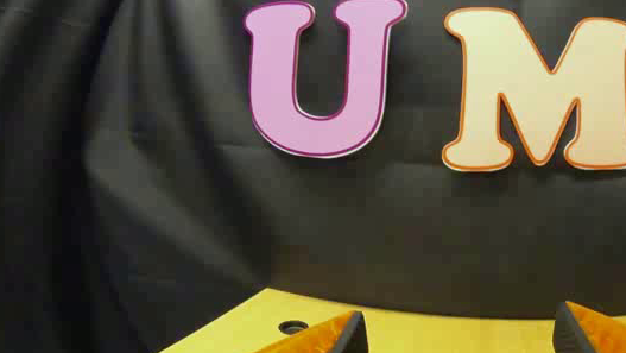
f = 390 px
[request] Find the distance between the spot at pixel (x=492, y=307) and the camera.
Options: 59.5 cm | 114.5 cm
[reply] 59.5 cm
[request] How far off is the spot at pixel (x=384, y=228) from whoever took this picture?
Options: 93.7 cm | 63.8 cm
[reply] 63.8 cm
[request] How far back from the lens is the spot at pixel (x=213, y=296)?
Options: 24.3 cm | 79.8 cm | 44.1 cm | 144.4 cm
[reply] 79.8 cm
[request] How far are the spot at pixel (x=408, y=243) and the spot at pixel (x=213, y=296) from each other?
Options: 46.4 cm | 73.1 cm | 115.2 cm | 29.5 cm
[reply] 46.4 cm
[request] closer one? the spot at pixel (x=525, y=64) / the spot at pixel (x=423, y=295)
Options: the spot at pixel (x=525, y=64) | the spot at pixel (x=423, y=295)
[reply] the spot at pixel (x=525, y=64)
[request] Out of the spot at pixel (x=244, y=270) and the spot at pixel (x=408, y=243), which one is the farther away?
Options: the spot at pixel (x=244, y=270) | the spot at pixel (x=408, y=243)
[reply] the spot at pixel (x=244, y=270)
